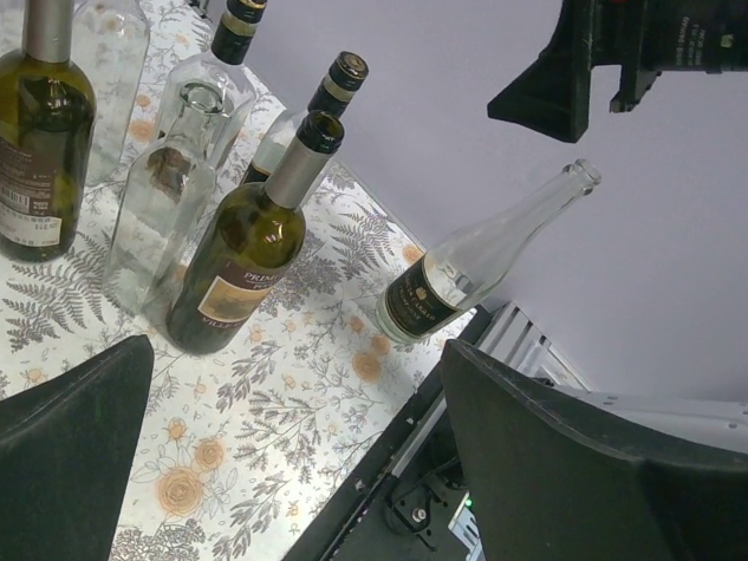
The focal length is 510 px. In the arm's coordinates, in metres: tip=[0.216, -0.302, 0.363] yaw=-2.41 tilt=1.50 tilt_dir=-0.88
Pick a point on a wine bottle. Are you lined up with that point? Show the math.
Wine bottle: at (253, 237)
Spot straight below the gripper: (109, 535)
Error right in the picture: about 0.037 m
Error up in the picture: about 0.175 m
Picture right, in the arm's axes = (cos(yaw), sin(yaw)) = (cos(-2.41), sin(-2.41)) = (-0.744, -0.668)
Picture up, in the arm's axes = (-sin(yaw), cos(yaw)) = (0.668, -0.744)
Move = error right * picture right + error up * picture up = 0.037 * (-0.744, -0.668) + 0.175 * (0.668, -0.744) = (0.089, -0.155) m
Goal = tip + move = (0.216, -0.302) + (0.089, -0.155) = (0.305, -0.457) m
Distance to move = sqrt(0.089^2 + (-0.155)^2) = 0.179 m
Lined up (within 0.02 m)? 0.179 >= 0.02, so no
